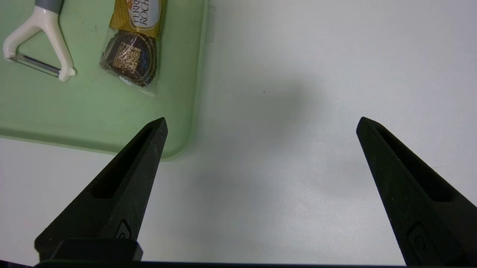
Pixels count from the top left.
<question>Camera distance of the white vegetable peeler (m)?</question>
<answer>About 0.217m</answer>
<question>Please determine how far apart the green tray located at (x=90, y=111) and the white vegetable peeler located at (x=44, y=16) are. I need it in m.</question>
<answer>About 0.091m</answer>
